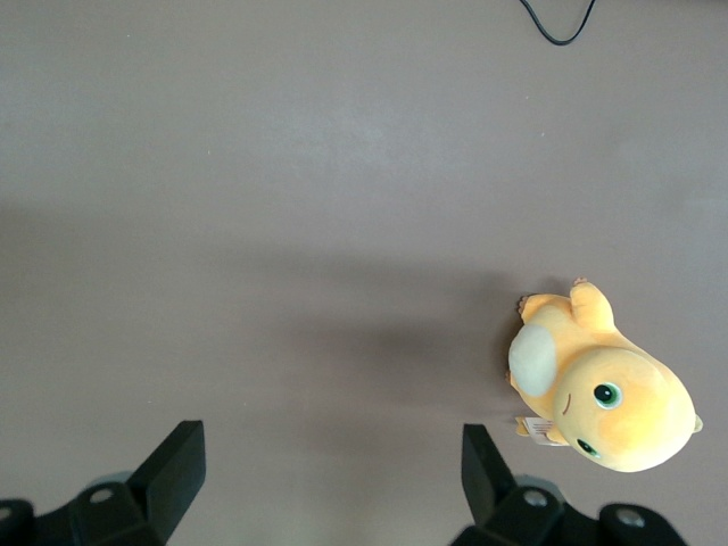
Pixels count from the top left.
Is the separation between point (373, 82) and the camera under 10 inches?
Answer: No.
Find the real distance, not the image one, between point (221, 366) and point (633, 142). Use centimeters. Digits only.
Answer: 58.9
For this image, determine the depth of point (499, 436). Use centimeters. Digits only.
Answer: 69.4
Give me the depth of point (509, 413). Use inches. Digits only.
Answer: 24.4
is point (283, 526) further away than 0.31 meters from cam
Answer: Yes.
